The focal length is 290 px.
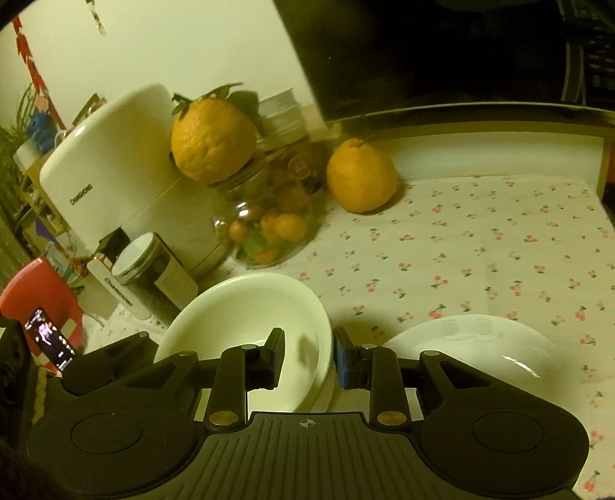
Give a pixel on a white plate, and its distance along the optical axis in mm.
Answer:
[480,342], 179 mm

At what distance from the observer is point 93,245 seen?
333 mm

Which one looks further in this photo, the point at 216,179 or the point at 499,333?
the point at 216,179

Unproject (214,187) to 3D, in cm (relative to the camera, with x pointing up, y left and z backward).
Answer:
(9.1, 11.0, -31.3)

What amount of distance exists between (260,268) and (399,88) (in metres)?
0.291

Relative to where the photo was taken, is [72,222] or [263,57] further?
[263,57]

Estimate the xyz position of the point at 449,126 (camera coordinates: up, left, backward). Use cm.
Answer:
(19.7, -19.9, -33.8)

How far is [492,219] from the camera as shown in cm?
29.2

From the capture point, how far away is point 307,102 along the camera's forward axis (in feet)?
1.279

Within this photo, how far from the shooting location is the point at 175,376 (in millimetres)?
74

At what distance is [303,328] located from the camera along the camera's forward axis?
15.2 cm

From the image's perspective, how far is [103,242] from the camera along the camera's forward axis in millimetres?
310

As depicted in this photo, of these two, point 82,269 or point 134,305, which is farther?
point 82,269

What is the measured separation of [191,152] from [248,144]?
0.209 ft

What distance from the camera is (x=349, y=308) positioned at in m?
0.283

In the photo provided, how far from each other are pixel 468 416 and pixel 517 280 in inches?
9.51

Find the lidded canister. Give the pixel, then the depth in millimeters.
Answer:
[150, 265], 283 millimeters

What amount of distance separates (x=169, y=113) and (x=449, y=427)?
1.477ft

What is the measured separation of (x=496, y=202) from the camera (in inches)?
12.12
